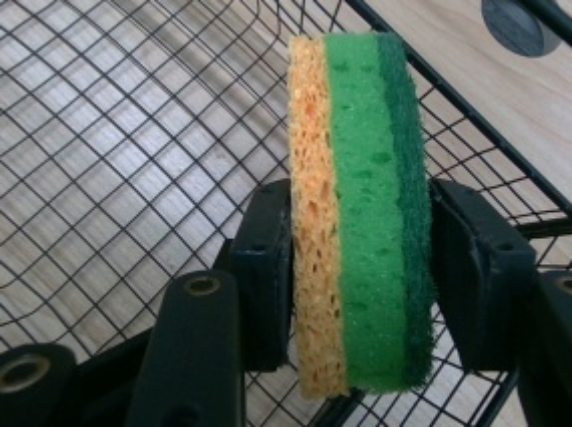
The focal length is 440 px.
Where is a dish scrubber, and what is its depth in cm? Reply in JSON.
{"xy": [360, 203], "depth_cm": 8.0}
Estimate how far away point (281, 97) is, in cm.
19.1
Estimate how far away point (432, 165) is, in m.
0.199
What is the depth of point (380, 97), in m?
0.085
